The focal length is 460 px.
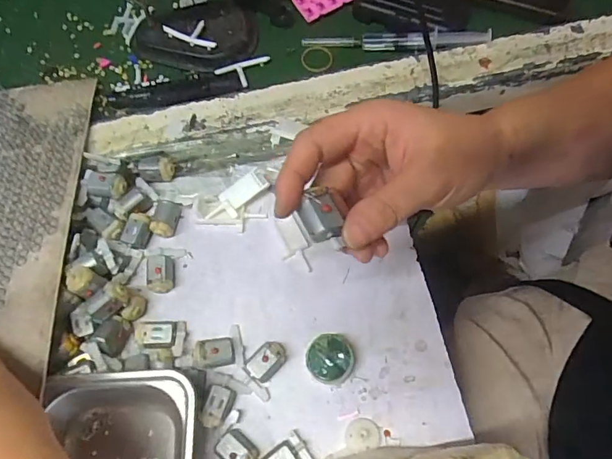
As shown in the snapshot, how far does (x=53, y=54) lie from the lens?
1.527 feet

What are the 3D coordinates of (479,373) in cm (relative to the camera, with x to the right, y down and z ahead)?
(14.4, 12.0, 38.5)

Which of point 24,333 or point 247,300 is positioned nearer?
point 24,333

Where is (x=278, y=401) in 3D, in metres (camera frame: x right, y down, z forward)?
(-0.020, 0.124, 0.334)

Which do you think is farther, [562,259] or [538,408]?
[562,259]

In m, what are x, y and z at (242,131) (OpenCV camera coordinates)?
(-0.056, -0.087, 0.409)

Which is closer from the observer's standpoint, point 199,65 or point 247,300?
point 247,300

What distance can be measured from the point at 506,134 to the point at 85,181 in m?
0.318

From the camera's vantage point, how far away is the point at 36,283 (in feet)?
1.073

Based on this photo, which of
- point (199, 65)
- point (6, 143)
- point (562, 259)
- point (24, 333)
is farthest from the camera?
point (562, 259)

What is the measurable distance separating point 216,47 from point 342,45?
0.120 metres

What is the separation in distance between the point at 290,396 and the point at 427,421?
0.097 meters

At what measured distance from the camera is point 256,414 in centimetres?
33.1

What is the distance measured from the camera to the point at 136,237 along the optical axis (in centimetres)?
36.9

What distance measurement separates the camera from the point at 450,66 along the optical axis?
1.385 feet

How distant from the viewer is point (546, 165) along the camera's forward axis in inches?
12.03

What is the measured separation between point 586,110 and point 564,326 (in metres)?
0.182

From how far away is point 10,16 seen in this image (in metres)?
0.488

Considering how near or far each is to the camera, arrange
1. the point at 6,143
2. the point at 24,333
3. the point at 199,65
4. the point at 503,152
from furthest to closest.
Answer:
the point at 199,65, the point at 6,143, the point at 24,333, the point at 503,152

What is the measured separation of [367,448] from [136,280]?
0.216 meters

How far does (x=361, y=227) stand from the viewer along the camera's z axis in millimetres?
236

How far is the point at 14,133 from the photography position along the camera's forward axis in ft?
1.318

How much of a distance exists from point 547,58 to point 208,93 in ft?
1.023
